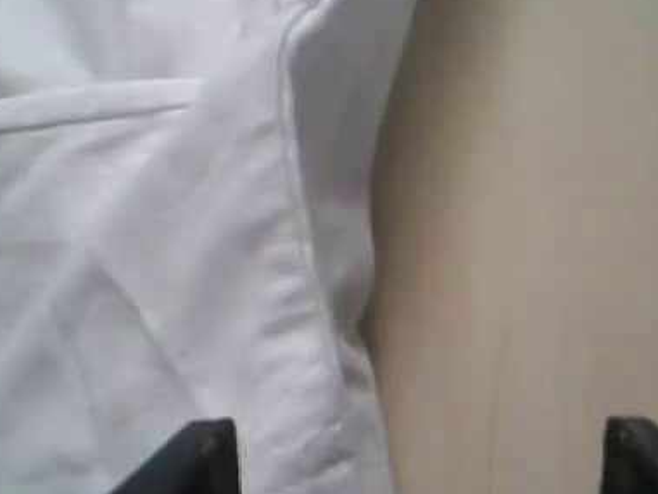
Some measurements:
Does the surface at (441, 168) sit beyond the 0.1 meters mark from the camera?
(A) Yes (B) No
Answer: (A)
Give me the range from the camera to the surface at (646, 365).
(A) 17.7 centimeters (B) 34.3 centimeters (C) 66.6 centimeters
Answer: (A)
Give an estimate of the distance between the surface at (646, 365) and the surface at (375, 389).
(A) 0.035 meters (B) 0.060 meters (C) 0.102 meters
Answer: (B)
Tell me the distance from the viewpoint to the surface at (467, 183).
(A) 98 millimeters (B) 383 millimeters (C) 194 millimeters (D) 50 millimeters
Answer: (C)
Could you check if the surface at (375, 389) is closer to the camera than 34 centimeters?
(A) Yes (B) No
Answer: (A)
